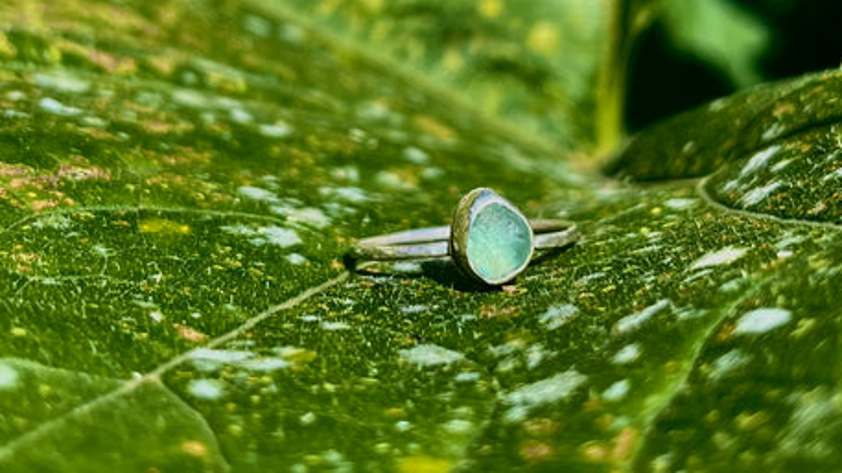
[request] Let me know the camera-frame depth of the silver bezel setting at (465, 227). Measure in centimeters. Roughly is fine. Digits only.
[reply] 15
